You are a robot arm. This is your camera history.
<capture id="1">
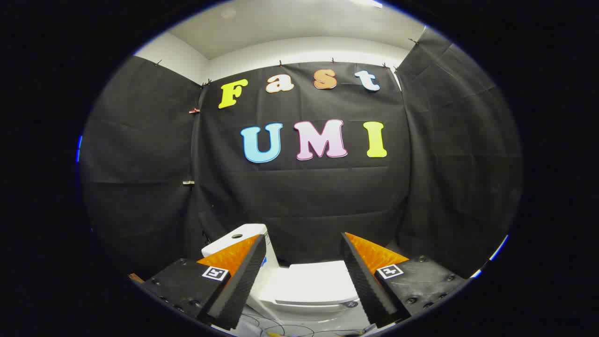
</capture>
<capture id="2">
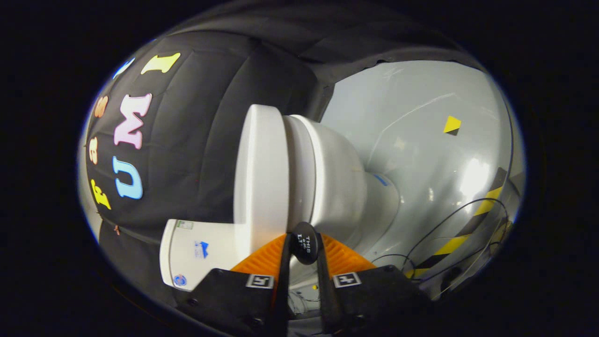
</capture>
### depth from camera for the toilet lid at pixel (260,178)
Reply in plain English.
Looks like 0.125 m.

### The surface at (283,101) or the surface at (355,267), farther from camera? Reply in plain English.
The surface at (283,101) is more distant.

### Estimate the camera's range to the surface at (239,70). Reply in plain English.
The camera is 0.505 m from the surface at (239,70).

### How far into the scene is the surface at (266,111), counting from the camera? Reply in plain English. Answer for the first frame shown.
Looks like 1.135 m.

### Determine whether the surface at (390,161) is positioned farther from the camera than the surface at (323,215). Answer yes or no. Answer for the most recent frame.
yes

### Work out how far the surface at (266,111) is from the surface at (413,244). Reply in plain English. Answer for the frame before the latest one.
About 1.670 m, straight-line.

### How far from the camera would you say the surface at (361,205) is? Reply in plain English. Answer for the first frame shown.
Around 0.966 m.

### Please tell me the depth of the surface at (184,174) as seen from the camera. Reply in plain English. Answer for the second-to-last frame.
Around 1.024 m.

